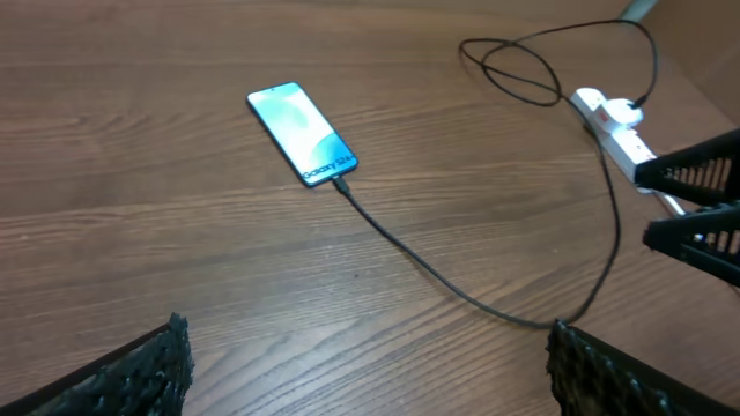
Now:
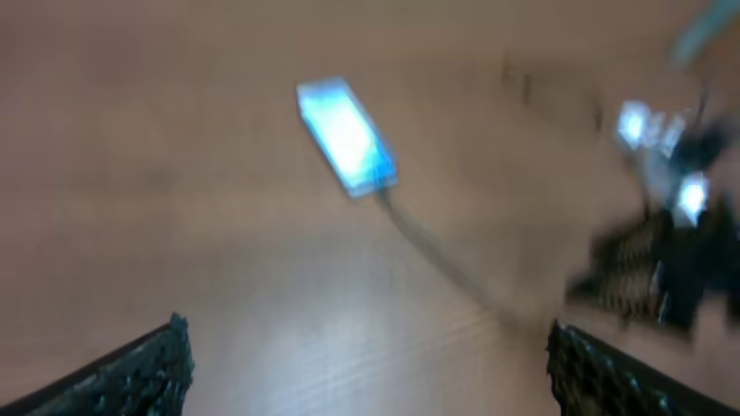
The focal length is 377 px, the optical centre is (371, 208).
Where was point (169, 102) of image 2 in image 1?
[104, 99]
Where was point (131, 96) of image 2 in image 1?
[59, 94]
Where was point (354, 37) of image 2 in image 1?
[306, 16]
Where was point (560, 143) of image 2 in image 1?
[522, 119]
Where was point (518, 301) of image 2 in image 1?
[485, 284]
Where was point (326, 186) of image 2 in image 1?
[283, 180]
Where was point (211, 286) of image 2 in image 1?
[164, 297]
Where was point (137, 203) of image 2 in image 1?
[74, 215]
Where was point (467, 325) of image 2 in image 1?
[435, 313]
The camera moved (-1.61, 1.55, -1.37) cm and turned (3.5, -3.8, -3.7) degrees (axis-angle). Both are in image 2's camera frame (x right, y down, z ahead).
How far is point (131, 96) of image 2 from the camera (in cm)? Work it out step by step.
Same point in image 1: (59, 94)
Lens distortion: small
With the camera's turn undone = (59, 94) rotated by (-3.5, 3.8, 3.7) degrees = (110, 106)
Shift in x = 110 - 131 = -21 px
Pixels from centre = 110 - 371 = -261 px
Depth = (focal length * move right - pixels from centre * move ahead) / shift = (377 * (-1.61) - (-261) * (-1.37)) / (-21) = (-606.97 - 357.57) / (-21) = -964.54 / (-21) = 45.9 cm
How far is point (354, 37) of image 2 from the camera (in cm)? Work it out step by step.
Same point in image 1: (306, 16)
Lens distortion: small
With the camera's turn undone = (306, 16) rotated by (-3.5, 3.8, 3.7) degrees = (344, 43)
Shift in x = 344 - 354 = -10 px
Pixels from centre = 344 - 371 = -27 px
Depth = (focal length * move right - pixels from centre * move ahead) / shift = (377 * (-1.61) - (-27) * (-1.37)) / (-10) = (-606.97 - 36.99) / (-10) = -643.96 / (-10) = 64.4 cm
